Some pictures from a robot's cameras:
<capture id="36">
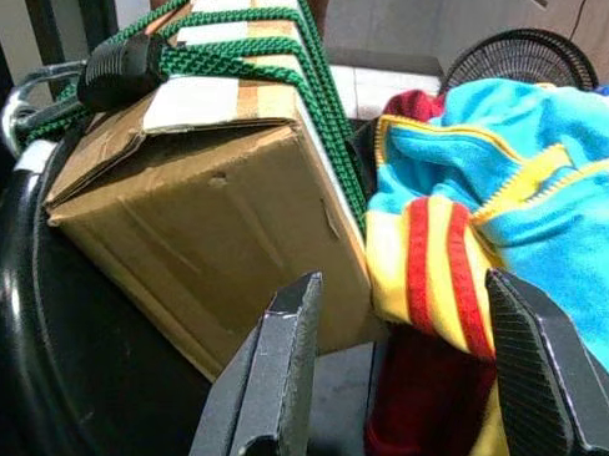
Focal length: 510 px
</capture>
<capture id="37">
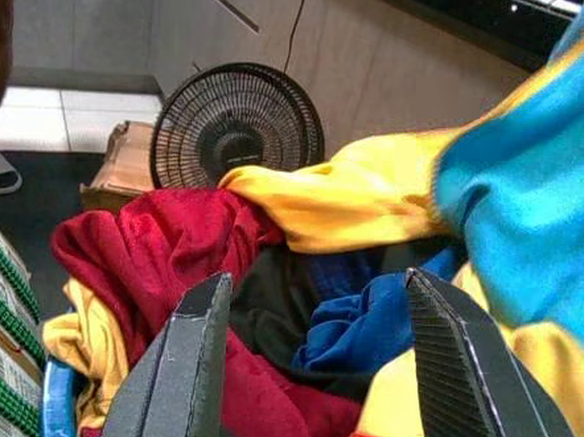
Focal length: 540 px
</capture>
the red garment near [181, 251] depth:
0.316 m
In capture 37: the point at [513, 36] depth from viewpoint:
0.622 m
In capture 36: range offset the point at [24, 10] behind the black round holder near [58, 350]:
0.630 m
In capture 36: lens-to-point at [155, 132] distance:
0.201 m
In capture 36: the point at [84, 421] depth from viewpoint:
0.198 m
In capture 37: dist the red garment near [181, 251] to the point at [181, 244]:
0.005 m
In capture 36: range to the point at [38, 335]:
0.193 m
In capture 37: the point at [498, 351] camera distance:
0.084 m
